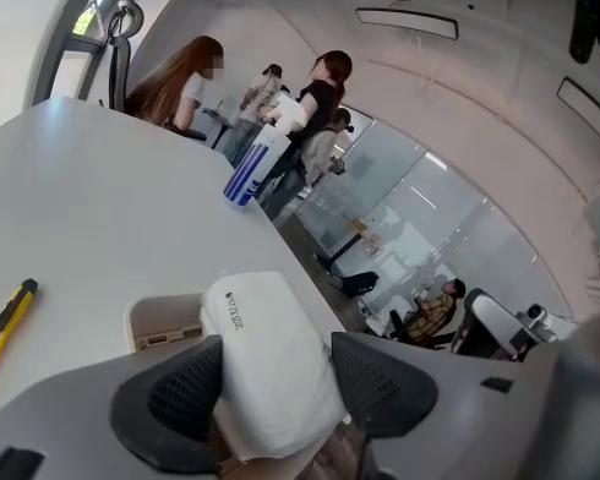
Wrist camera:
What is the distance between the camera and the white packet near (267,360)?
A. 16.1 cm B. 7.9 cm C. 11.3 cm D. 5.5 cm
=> B
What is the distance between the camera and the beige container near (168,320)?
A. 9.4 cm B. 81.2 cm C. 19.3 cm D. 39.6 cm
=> A
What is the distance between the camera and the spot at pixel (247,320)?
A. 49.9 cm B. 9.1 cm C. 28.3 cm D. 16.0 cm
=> B
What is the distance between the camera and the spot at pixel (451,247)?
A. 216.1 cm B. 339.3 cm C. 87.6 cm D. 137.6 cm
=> A
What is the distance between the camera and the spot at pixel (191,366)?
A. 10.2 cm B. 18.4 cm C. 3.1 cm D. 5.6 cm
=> D
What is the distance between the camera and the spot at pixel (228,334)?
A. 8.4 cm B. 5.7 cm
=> A
